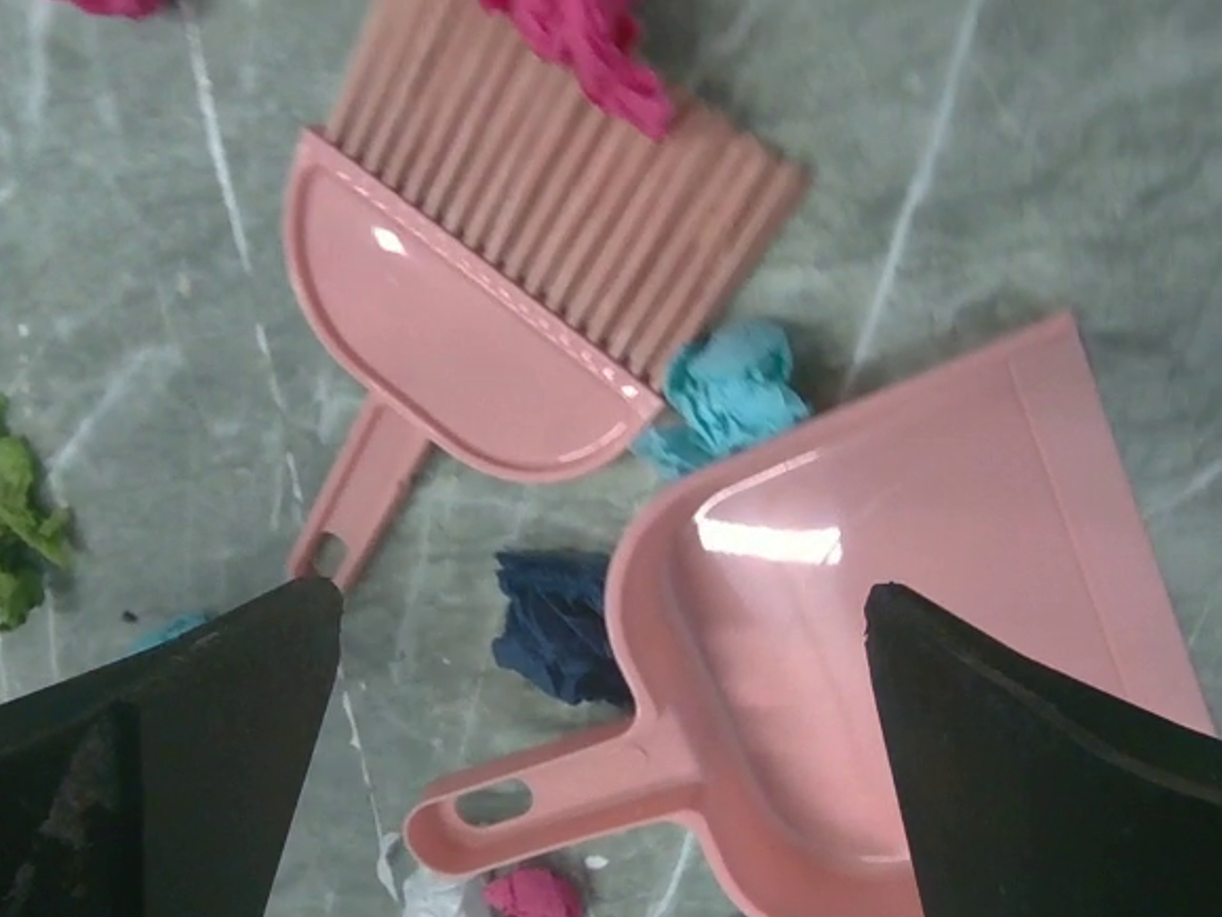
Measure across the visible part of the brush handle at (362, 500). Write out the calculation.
True span ≈ 2.4 cm
Edge pixels: (324, 481), (392, 515)
Apparent span = √((392 − 324)² + (515 − 481)²) = 76 px
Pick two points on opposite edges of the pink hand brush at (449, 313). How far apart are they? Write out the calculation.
True span ≈ 11.6 cm
Edge pixels: (285, 227), (650, 420)
Apparent span = √((650 − 285)² + (420 − 227)²) = 413 px
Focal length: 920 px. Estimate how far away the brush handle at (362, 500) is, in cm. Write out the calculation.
Depth = focal length × true span ÷ apparent span = 920 × 2.4 ÷ 76 = 29.1 cm
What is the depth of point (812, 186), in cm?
21.2
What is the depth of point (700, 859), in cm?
28.3
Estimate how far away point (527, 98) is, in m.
0.22
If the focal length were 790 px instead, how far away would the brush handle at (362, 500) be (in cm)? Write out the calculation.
Depth = focal length × true span ÷ apparent span = 790 × 2.4 ÷ 76 = 24.9 cm
